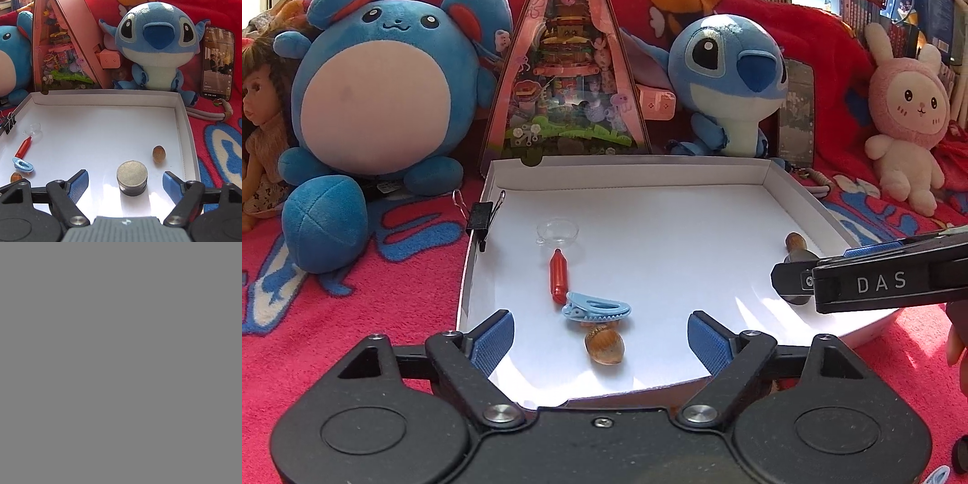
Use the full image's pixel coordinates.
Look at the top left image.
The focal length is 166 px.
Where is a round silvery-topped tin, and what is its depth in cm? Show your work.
Position in the image: (132, 180)
Opposite edges: (116, 178), (147, 178)
Size in the image = 147 - 116 = 31 px
Physical size ≈ 3.2 cm
Depth = focal length × physical size / size in the image = 166 × 3.2 / 31 = 17.1 cm
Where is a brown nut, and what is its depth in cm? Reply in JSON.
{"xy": [159, 154], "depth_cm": 20.6}
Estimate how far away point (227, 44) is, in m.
0.271
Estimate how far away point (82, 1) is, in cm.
25.0
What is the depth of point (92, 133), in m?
0.253
